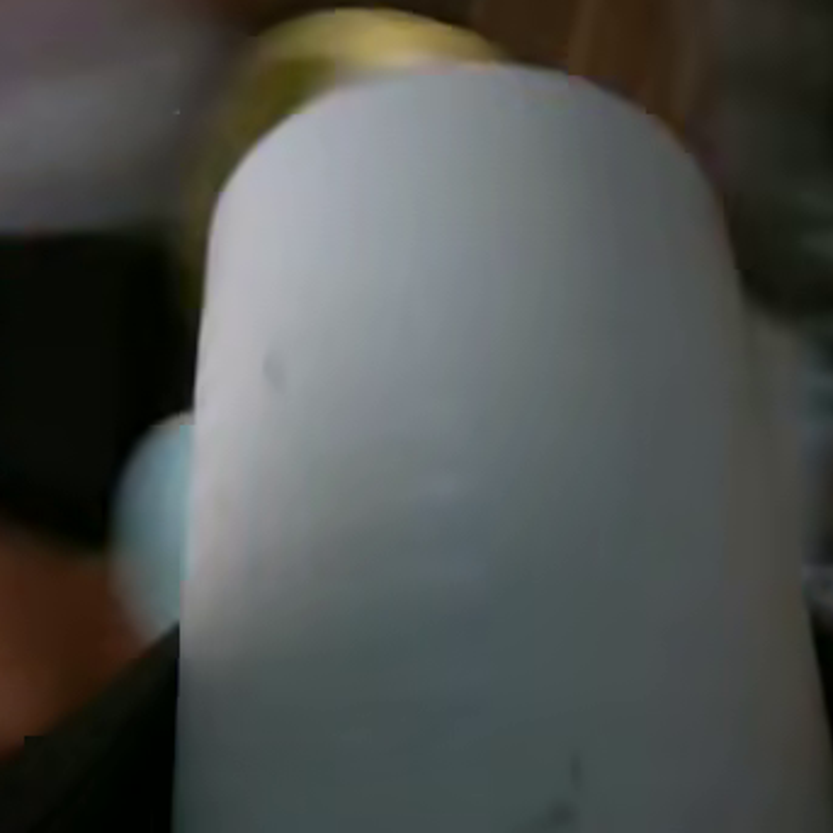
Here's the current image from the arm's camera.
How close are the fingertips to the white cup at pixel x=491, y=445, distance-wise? 3.7 cm
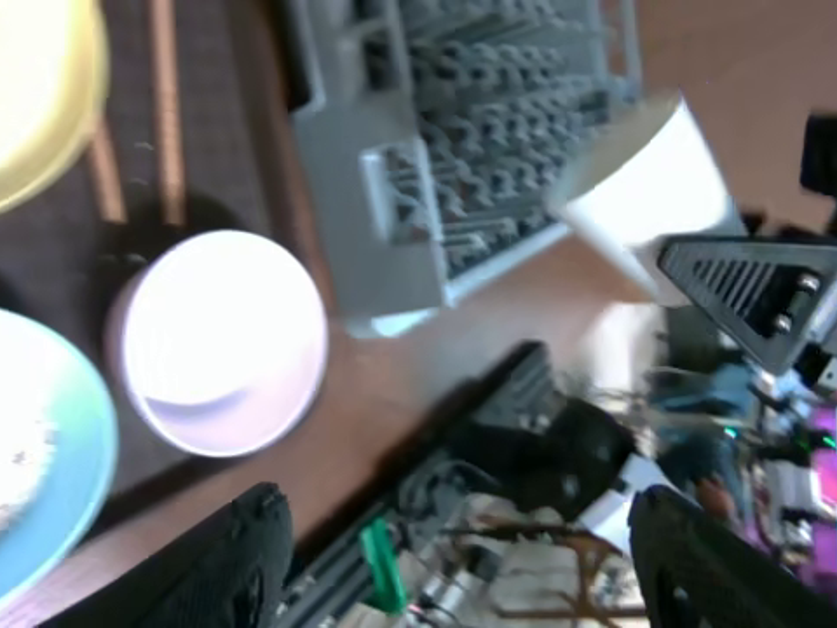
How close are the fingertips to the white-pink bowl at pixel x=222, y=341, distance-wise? 28.2 cm
